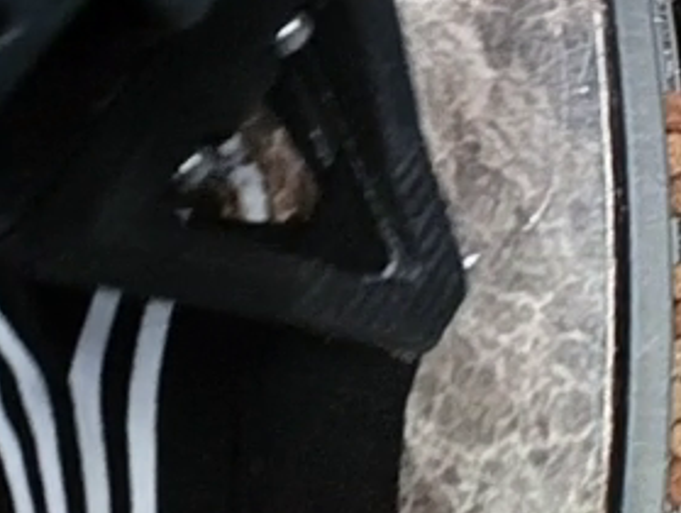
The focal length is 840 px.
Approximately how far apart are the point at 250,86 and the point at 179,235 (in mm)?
19

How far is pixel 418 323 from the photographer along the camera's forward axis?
0.450ft

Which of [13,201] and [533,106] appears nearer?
[13,201]

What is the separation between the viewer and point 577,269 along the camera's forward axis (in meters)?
0.153

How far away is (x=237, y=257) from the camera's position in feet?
0.345

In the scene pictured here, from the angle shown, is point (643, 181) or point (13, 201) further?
point (643, 181)

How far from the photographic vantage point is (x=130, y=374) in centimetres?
15.8

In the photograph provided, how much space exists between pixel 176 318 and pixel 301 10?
2.99 inches

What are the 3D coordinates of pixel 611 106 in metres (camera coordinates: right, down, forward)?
(0.054, -0.028, 0.158)

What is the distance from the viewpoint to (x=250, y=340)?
152mm

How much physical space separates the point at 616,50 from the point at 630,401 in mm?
68

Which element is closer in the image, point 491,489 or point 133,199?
point 133,199

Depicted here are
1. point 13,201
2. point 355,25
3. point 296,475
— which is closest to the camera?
point 13,201

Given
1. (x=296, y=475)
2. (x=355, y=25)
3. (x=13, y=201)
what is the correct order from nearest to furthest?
(x=13, y=201), (x=355, y=25), (x=296, y=475)

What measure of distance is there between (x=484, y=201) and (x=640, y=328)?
0.126 ft

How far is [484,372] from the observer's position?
0.152 metres

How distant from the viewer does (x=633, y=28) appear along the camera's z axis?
0.160 m

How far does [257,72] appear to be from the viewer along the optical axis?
0.318 ft

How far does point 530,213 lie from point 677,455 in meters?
0.055

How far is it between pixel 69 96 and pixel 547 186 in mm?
102

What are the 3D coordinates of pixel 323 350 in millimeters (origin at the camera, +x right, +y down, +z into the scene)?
(-3, 16, 142)

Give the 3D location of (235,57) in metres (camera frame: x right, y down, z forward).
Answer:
(-0.012, -0.023, 0.094)

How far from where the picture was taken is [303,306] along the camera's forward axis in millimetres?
117
